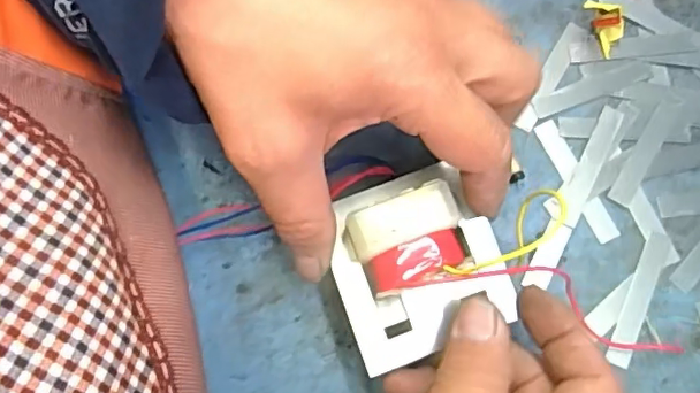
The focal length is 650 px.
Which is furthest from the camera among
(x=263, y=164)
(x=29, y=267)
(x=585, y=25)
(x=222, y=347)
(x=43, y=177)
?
(x=585, y=25)

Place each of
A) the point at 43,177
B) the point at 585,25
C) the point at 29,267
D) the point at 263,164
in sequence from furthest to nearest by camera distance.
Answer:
the point at 585,25, the point at 263,164, the point at 43,177, the point at 29,267

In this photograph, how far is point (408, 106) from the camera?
0.713 ft

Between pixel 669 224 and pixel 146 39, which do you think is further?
pixel 669 224

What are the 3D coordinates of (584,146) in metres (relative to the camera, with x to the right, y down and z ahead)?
(0.117, -0.025, 0.317)

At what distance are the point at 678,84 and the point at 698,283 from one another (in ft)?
0.336

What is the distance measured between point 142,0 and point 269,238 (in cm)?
14.0

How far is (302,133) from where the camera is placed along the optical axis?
226 mm

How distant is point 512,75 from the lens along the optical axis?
240 millimetres

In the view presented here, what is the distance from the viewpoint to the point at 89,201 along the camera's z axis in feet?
0.712

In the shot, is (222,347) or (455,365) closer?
(455,365)

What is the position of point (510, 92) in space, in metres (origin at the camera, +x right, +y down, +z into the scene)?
(0.061, -0.040, 0.244)

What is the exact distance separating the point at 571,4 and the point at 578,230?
0.124 meters

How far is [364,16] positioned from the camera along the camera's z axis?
0.710 feet

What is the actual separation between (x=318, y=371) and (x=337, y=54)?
153 millimetres

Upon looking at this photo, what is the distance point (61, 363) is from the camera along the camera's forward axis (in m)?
0.177

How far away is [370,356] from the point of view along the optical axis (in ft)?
0.845

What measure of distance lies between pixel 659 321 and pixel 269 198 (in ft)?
0.622

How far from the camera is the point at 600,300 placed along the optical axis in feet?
0.984

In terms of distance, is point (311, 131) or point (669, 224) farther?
point (669, 224)

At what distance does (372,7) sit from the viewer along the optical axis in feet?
0.721

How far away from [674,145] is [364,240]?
0.573ft

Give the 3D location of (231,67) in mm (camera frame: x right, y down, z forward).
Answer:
(-38, -42, 215)
